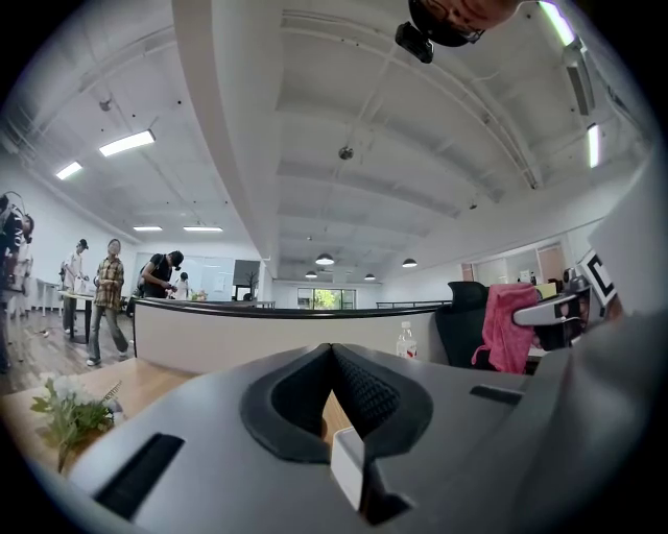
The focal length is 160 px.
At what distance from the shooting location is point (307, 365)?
0.08 m

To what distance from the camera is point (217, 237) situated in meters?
4.22

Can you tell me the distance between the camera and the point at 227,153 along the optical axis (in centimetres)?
94.2

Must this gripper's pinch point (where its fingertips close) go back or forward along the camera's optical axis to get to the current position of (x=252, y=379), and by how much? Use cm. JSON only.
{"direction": "back", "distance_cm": 5.3}

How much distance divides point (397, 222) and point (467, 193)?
2.02 metres

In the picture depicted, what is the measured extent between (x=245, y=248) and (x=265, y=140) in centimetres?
344.3

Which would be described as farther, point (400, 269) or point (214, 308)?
point (400, 269)

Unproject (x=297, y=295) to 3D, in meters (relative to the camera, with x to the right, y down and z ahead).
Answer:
(-1.095, 0.969, 5.430)

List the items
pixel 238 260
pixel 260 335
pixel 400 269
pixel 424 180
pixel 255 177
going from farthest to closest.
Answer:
pixel 400 269 → pixel 238 260 → pixel 424 180 → pixel 255 177 → pixel 260 335

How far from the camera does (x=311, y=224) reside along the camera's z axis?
4.28m

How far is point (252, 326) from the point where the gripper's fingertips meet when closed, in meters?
0.54

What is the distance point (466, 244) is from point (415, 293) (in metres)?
2.28

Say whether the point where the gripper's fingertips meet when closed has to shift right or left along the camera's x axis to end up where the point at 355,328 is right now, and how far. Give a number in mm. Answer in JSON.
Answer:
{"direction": "right", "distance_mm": 101}

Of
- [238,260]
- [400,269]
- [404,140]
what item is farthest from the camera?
[400,269]

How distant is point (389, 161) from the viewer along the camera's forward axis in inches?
96.48

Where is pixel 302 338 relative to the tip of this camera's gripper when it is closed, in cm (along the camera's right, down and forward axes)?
(-11.1, 21.5, 45.6)

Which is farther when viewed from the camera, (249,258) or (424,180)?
(249,258)

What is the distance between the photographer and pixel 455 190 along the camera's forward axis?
2.89 meters

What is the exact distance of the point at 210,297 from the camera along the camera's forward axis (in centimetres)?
377.1

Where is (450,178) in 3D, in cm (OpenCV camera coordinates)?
(259.5, -192.0, 261.1)

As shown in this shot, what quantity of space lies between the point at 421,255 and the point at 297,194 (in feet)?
14.81

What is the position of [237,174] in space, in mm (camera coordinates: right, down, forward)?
(-831, -852, 1187)

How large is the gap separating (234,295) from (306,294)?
2370mm

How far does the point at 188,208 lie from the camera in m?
3.09

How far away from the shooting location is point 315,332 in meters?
0.58

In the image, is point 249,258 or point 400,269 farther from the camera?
point 400,269

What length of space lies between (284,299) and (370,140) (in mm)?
5038
